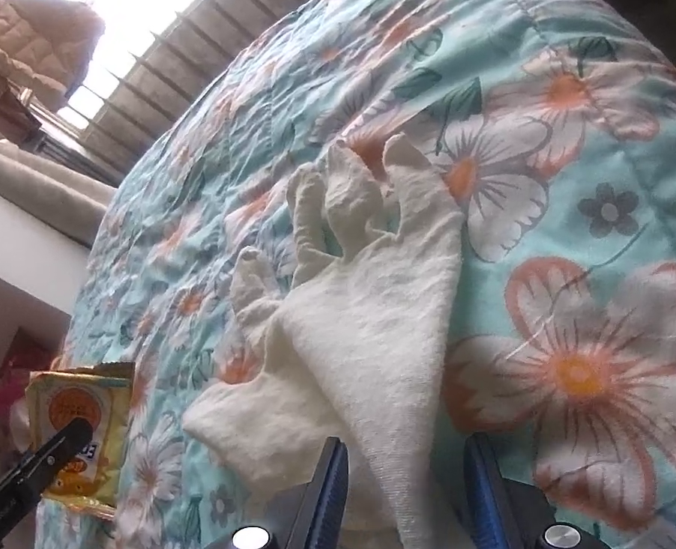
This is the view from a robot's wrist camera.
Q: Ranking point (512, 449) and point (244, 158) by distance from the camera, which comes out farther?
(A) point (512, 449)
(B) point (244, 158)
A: (B) point (244, 158)
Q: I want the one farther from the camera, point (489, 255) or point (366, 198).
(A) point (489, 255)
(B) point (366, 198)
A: (B) point (366, 198)
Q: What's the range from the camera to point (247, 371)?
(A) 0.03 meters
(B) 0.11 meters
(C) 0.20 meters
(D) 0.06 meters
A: (C) 0.20 meters
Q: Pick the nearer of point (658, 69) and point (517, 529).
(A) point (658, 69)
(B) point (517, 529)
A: (B) point (517, 529)
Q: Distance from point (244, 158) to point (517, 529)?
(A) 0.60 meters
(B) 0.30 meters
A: (B) 0.30 meters
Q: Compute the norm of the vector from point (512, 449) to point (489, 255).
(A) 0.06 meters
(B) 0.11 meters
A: (A) 0.06 meters
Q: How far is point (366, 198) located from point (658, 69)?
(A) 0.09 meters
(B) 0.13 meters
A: (B) 0.13 meters
